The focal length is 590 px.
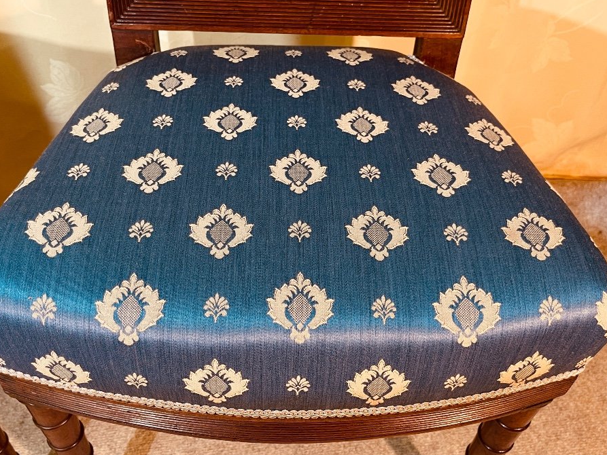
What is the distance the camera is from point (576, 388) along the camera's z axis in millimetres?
834

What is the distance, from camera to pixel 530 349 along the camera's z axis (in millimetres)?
428

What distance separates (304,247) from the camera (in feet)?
1.40

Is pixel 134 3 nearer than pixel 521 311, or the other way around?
pixel 521 311

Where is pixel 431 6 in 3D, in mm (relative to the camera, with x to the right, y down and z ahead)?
(126, -219, 592)

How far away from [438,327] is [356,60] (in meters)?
0.32

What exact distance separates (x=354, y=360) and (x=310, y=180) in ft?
0.48

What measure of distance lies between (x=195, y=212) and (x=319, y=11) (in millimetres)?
268

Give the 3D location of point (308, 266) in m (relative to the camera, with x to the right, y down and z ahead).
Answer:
(0.00, 0.03, 0.42)

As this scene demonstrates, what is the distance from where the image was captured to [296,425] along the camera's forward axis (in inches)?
18.7

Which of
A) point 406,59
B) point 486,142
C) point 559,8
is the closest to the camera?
point 486,142

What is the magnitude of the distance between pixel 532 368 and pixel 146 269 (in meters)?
0.29

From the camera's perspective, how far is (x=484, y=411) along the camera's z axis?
1.60ft

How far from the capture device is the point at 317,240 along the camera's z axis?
431 millimetres

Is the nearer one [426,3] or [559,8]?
[426,3]

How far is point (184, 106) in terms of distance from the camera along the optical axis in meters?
0.53

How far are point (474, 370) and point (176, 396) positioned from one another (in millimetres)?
221

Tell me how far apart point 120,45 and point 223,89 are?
0.15 meters

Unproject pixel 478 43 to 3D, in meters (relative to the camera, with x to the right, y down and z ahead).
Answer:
(0.27, -0.28, 0.92)

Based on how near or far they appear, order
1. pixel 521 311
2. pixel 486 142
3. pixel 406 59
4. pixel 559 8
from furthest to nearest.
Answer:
1. pixel 559 8
2. pixel 406 59
3. pixel 486 142
4. pixel 521 311

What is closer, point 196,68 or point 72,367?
point 72,367

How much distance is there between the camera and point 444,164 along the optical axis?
1.61ft

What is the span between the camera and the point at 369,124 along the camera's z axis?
525 millimetres
